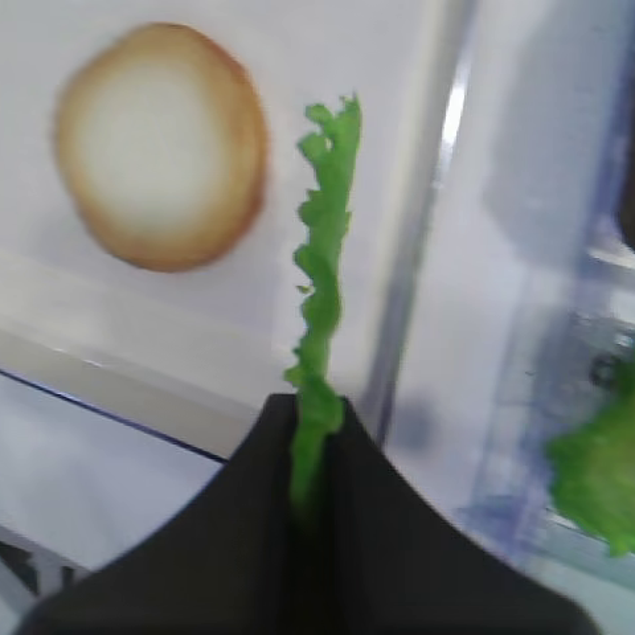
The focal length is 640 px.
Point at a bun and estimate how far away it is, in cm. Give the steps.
Location: (162, 144)
Edges: (114, 45), (219, 256)
Apparent size = sqrt((219 - 114)**2 + (256 - 45)**2) = 236 px
Physical size ~ 9.2 cm
Distance = focal length * physical size / apparent size = 640 * 9.2 / 236 = 24.9 cm
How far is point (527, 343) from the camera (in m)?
0.239
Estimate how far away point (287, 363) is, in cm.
27.0
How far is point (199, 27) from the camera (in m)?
0.263
